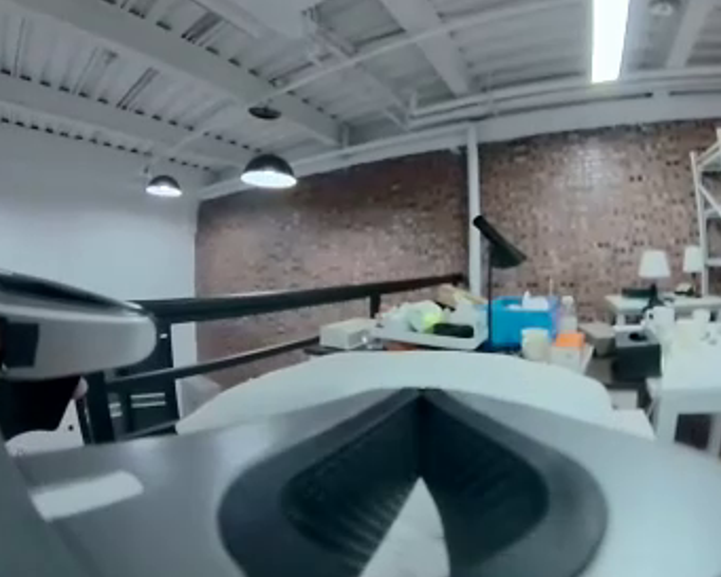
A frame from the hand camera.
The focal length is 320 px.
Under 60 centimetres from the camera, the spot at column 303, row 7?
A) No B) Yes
A) No
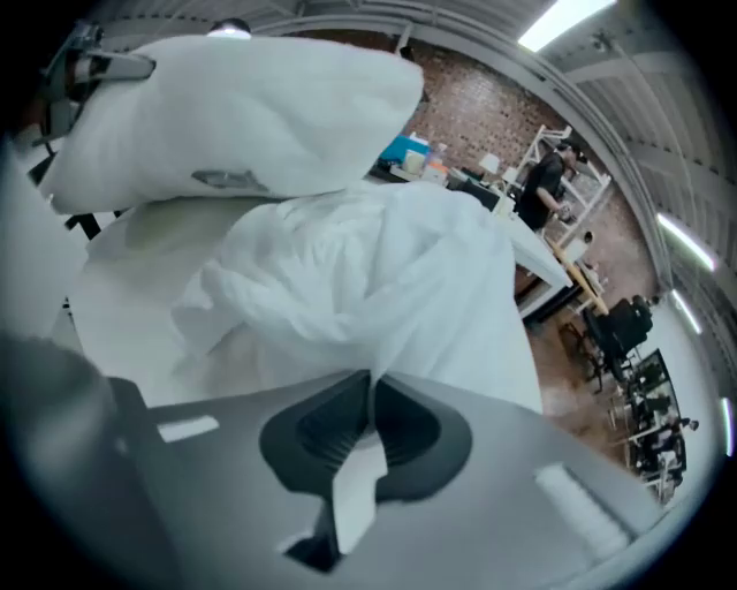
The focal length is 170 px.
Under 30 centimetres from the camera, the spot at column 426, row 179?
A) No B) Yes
A) No
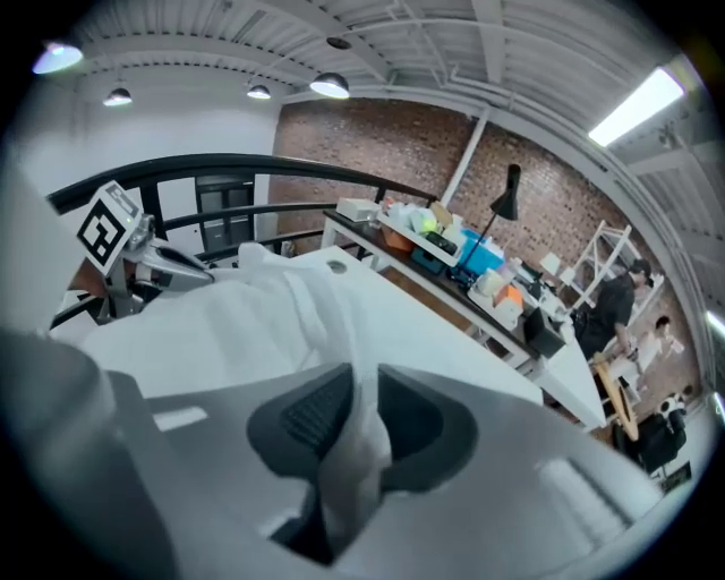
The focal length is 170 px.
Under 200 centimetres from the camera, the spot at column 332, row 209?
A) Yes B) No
A) Yes
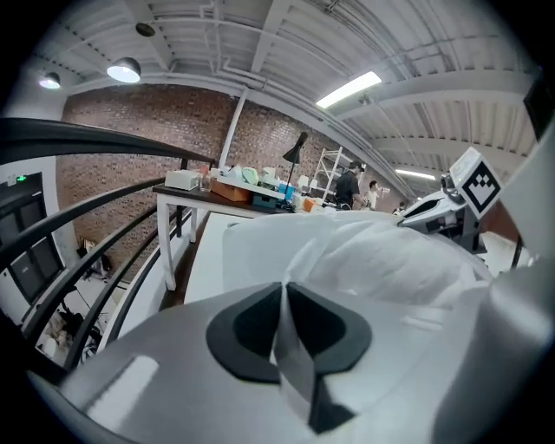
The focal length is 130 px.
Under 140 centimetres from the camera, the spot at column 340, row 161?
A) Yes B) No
B) No
